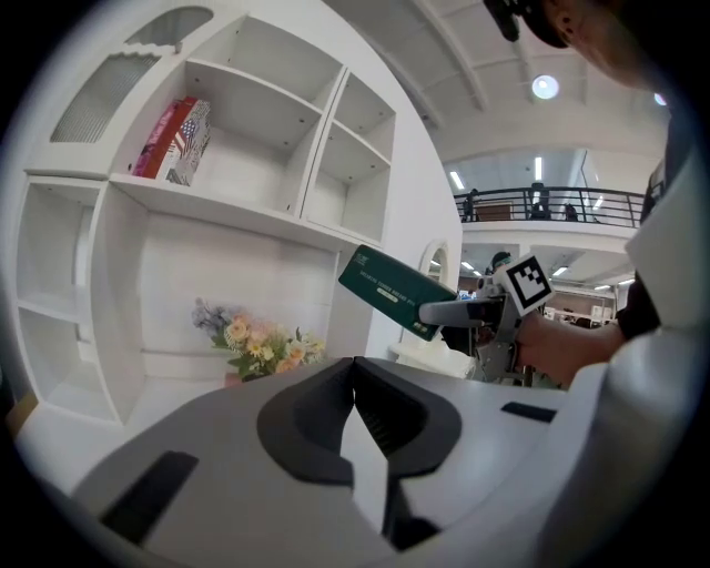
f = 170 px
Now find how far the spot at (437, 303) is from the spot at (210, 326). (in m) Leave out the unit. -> 0.543
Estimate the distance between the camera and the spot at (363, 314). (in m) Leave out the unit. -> 0.579
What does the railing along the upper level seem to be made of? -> It seems to be made of dark-painted metal.
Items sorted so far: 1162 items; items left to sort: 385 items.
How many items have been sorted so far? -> 1162 items
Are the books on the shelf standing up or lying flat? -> Standing up
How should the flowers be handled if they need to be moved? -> Hold them gently from the base so the petals and stems aren't crushed.
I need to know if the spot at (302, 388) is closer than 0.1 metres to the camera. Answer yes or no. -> yes
